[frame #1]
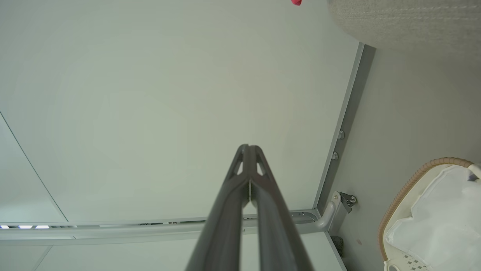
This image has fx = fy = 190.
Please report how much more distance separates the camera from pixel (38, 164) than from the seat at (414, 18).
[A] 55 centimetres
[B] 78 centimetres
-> A
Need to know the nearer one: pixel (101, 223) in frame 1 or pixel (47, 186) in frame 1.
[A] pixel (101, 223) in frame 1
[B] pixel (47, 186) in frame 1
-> B
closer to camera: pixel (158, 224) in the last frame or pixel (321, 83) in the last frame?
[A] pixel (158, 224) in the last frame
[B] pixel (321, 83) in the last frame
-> B
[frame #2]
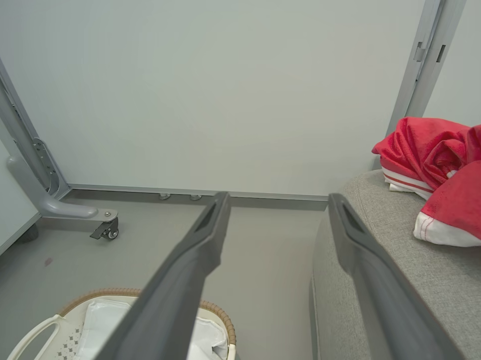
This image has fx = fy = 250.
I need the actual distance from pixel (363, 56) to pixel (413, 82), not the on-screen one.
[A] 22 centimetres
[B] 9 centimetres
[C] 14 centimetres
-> C
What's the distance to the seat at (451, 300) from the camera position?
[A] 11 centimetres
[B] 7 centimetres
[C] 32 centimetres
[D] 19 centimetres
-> D
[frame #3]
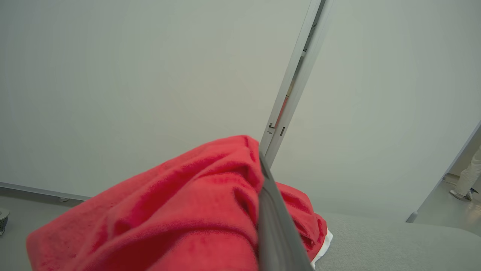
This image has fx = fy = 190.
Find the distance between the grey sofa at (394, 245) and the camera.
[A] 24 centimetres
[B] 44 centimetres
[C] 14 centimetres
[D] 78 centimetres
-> B
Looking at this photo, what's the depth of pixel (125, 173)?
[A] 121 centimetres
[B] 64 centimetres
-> B
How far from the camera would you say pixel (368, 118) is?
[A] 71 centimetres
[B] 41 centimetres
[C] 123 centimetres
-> A
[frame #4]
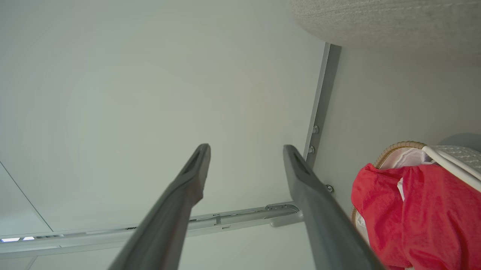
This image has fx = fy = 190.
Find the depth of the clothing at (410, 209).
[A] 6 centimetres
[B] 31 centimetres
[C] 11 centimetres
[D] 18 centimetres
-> B
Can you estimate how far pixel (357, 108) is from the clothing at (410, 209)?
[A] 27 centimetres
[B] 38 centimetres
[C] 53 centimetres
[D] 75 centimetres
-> B
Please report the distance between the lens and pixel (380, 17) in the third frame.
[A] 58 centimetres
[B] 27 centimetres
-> A
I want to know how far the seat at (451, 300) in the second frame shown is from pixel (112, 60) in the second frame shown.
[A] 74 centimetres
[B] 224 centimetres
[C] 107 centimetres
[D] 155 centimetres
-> A
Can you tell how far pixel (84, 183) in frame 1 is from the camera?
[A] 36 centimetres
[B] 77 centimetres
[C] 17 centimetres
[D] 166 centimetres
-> B
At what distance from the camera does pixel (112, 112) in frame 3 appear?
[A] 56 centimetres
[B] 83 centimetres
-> A
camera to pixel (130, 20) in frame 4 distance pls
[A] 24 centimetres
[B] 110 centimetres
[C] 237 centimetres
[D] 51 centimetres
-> D
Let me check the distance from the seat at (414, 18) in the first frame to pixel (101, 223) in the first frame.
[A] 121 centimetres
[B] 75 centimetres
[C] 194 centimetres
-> A
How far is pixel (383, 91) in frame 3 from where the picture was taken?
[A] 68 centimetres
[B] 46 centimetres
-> A
